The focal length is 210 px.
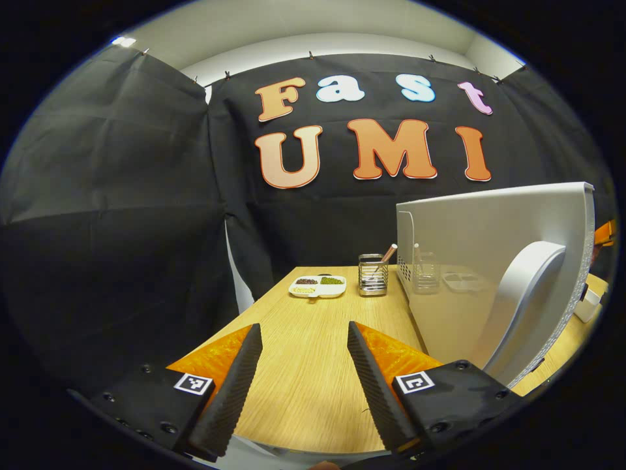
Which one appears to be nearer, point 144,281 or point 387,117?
point 144,281

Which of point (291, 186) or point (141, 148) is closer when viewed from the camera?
point (141, 148)

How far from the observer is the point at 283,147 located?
2.798 feet

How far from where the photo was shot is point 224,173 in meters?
0.908

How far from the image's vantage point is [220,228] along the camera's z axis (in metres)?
0.909

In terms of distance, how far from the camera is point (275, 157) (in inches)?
34.22

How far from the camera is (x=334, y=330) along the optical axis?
14.49 inches

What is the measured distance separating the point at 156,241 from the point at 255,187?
532mm

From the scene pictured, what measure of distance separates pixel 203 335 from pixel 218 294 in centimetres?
24.4

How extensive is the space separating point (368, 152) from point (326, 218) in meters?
0.373

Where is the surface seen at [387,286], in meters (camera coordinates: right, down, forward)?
(0.227, 0.176, 0.586)

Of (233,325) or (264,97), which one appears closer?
(233,325)

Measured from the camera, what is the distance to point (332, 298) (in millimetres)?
534

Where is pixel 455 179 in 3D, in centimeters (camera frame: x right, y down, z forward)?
(63.4, -27.6, 73.9)

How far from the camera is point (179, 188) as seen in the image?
0.672 meters

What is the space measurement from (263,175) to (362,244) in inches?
22.21

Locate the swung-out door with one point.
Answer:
[496, 274]

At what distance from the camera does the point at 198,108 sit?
79.1cm
